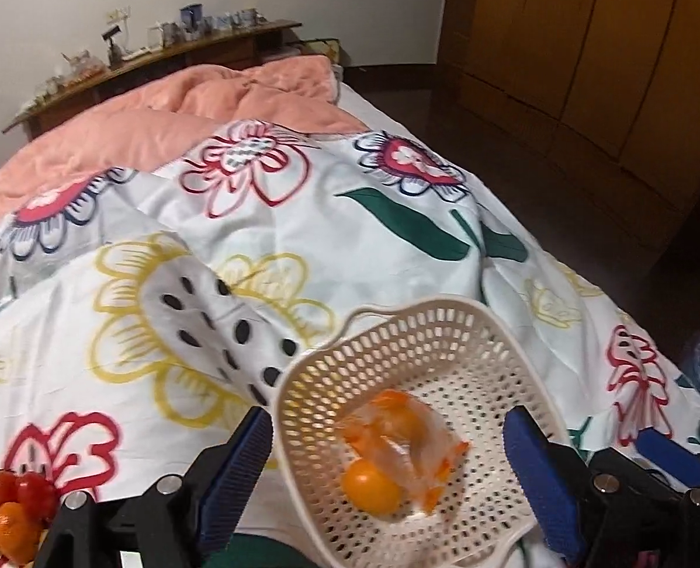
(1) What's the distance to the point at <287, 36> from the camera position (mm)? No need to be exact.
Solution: 2221
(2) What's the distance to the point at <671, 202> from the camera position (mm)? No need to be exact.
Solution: 992
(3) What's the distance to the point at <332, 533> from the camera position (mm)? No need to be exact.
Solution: 183
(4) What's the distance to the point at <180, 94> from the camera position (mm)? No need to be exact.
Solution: 800
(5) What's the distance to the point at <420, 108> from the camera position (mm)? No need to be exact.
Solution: 2501
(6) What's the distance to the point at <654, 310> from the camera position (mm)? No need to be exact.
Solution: 1065
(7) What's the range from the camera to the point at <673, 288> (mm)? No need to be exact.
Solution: 1129
